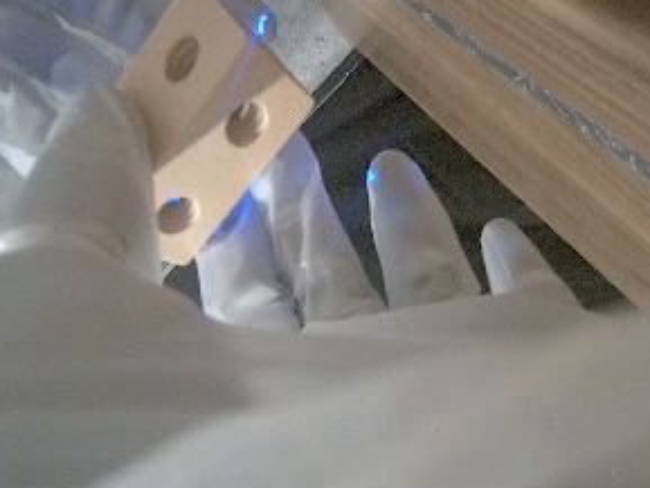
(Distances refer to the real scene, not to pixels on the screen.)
point-to-point distance the point at x=527, y=39–the point at x=518, y=79: 5.3 cm
depth of the point at x=594, y=205: 37.0 cm
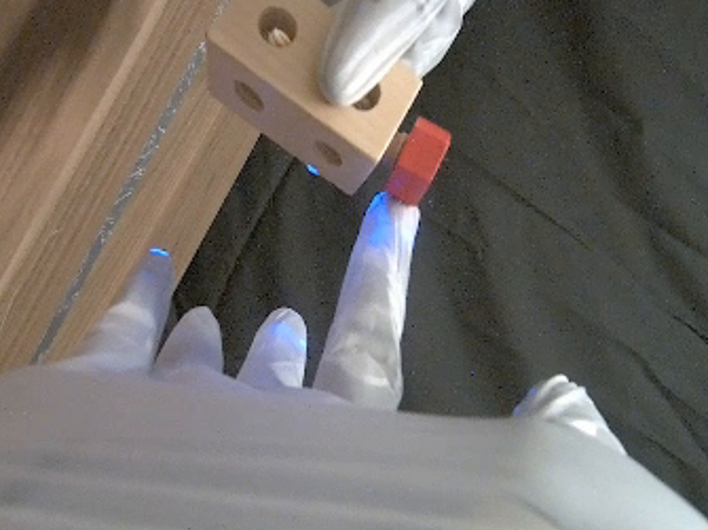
point-to-point distance the point at x=624, y=300–the point at x=87, y=62: 68.5 cm
depth of the point at x=212, y=197: 57.1 cm
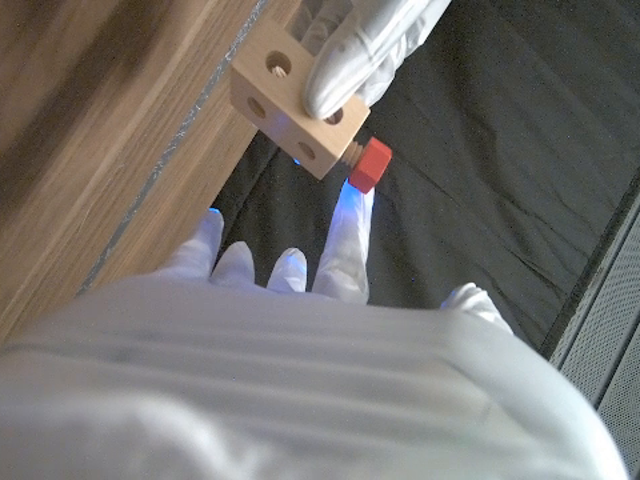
point-to-point distance the point at x=104, y=160–the point at x=99, y=183: 2.2 cm
depth of the point at x=99, y=183: 26.5 cm
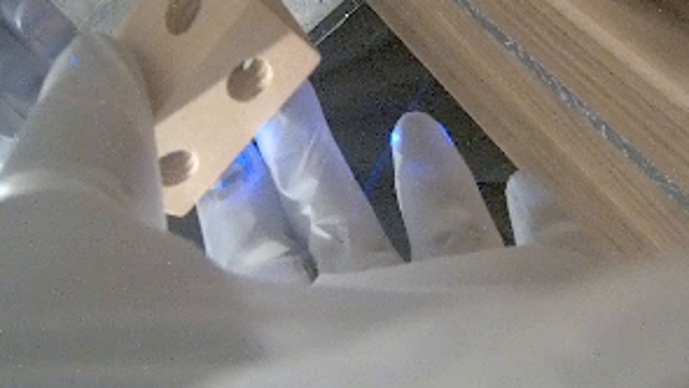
point-to-point distance the point at x=409, y=92–the point at x=85, y=5: 43.7 cm
depth of the point at x=409, y=92: 71.5 cm
